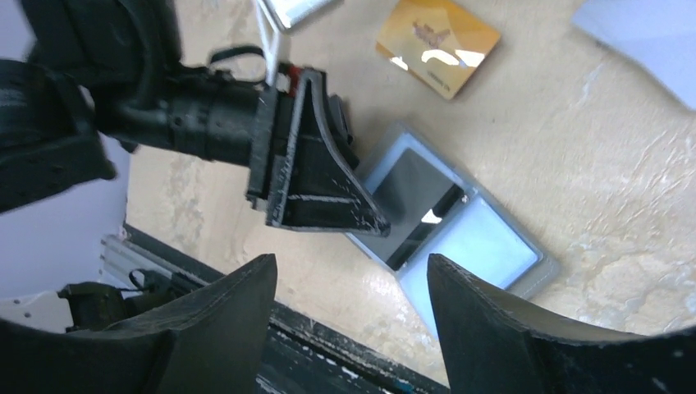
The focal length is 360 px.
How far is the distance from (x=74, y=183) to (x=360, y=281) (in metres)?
0.225

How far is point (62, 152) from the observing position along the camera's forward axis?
7.84 inches

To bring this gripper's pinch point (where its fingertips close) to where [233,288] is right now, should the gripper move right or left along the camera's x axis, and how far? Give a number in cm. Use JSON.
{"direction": "left", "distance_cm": 3.1}

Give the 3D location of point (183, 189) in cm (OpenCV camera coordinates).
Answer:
(-24.8, -1.9, 51.5)

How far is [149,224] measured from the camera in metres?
0.580

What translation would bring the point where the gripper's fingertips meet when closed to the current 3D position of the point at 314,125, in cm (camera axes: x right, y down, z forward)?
(-2.3, -7.3, 7.2)

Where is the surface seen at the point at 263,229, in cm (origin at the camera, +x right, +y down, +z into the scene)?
(-10.3, 3.1, 40.6)

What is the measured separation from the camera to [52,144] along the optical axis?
0.194 m

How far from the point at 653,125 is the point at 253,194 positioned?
0.796 feet

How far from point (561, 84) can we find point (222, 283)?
237mm

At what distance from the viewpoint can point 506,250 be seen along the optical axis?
24.6cm

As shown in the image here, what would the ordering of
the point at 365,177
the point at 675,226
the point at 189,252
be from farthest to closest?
1. the point at 189,252
2. the point at 365,177
3. the point at 675,226

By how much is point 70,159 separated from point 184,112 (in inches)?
2.71

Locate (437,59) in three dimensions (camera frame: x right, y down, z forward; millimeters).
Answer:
(62, -108, 268)

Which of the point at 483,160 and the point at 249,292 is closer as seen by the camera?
the point at 249,292

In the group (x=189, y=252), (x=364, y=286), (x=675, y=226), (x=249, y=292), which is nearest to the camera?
(x=249, y=292)

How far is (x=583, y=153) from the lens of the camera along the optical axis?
0.223 meters

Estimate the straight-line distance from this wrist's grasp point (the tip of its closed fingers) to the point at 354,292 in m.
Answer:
0.191

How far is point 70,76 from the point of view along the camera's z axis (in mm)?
191

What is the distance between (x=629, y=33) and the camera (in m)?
0.195

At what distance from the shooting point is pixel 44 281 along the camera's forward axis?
0.610 metres

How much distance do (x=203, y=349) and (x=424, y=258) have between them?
8.80 inches

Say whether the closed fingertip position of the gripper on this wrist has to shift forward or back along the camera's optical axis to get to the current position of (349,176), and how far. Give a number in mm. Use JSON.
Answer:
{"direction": "forward", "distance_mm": 90}

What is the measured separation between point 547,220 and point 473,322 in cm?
18.0

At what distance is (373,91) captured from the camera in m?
0.318

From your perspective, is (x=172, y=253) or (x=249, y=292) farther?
(x=172, y=253)

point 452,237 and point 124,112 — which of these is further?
point 452,237
